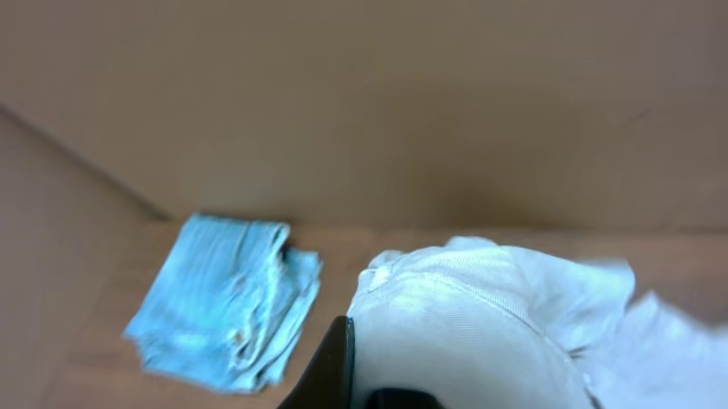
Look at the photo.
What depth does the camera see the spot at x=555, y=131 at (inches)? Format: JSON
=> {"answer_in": 14.3}
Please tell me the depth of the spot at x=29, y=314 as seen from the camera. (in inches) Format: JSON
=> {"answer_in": 22.2}
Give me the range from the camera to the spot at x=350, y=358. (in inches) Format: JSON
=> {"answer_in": 3.0}
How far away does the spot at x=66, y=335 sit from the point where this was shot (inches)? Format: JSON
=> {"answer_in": 24.4}
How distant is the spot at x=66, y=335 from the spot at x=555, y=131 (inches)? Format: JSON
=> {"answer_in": 31.3}
